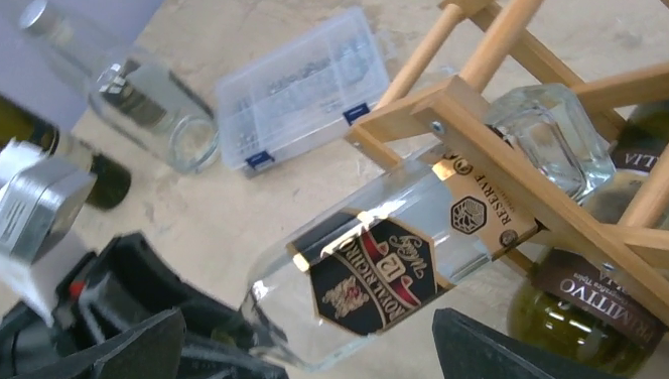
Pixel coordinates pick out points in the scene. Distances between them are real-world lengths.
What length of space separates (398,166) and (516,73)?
0.838 ft

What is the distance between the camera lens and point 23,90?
0.68 m

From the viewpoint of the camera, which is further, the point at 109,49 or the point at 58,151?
the point at 58,151

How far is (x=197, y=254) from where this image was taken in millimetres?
504

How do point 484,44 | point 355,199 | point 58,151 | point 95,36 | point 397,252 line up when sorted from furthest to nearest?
point 58,151 > point 95,36 > point 355,199 > point 397,252 > point 484,44

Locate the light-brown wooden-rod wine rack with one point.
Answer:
(529,201)

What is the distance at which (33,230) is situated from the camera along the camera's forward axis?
0.614 feet

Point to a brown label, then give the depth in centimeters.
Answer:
(610,303), 23.1 centimeters

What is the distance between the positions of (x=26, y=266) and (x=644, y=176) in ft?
1.05

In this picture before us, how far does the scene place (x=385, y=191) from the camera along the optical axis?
230 millimetres

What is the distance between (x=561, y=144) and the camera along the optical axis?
212mm

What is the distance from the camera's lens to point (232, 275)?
0.47 meters

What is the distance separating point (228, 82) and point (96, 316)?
390mm

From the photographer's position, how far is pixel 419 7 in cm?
52.9

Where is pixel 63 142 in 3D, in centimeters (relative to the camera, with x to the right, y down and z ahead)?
(-32.8, -5.7, 51.5)

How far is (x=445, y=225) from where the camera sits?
21.7cm

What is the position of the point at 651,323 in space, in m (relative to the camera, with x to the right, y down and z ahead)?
(0.165, 0.070, 0.230)

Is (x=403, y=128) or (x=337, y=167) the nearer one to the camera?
(x=403, y=128)

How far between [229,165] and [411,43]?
249 millimetres
